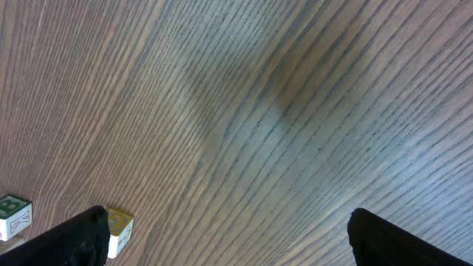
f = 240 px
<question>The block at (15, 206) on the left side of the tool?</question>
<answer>yes</answer>
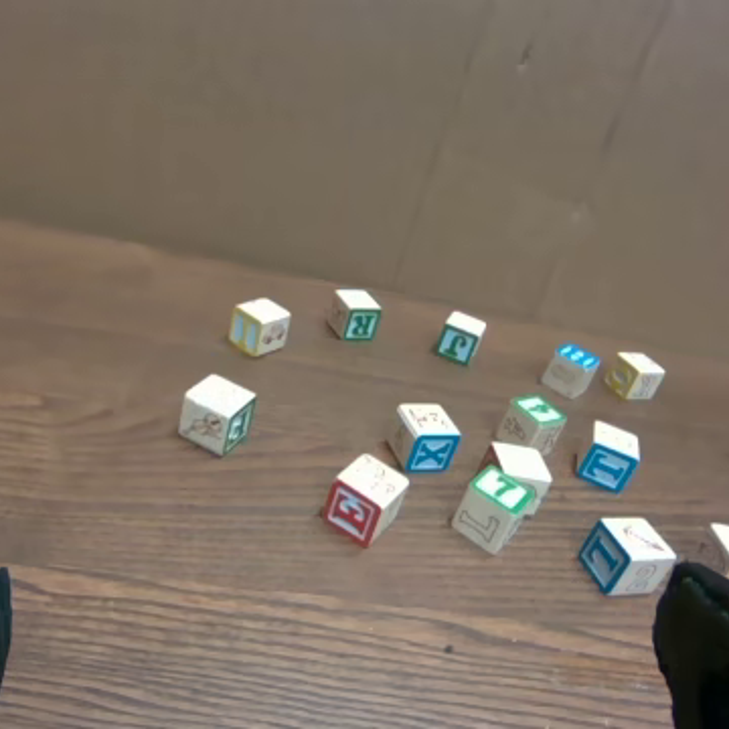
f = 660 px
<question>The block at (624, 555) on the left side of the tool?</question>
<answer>no</answer>
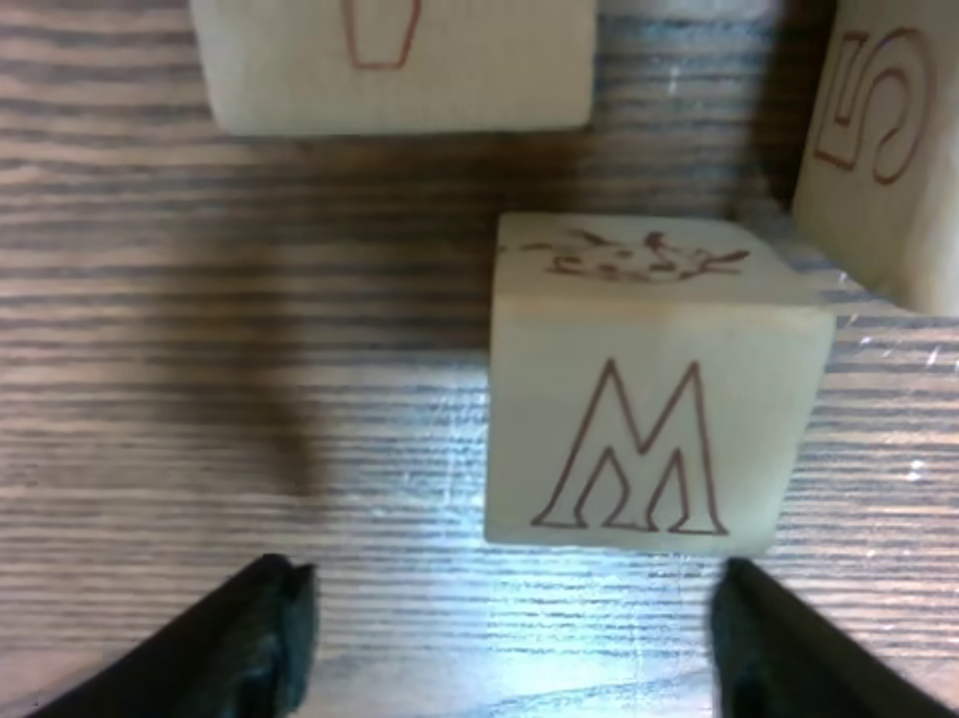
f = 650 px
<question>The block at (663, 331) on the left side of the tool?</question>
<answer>no</answer>
